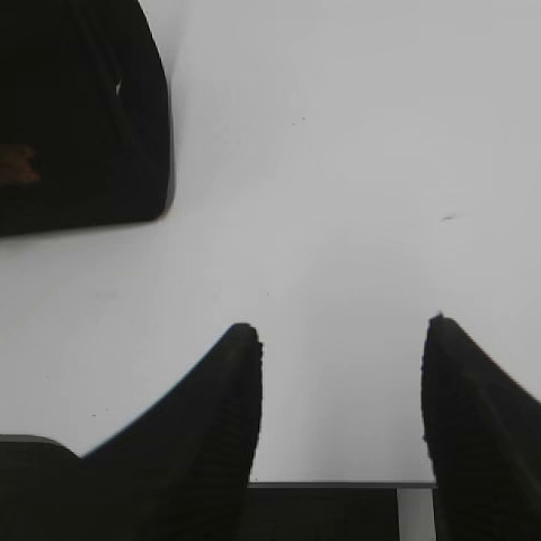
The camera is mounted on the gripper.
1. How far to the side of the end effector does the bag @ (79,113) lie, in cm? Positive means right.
-14.7
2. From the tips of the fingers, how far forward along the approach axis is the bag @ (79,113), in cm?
22.5
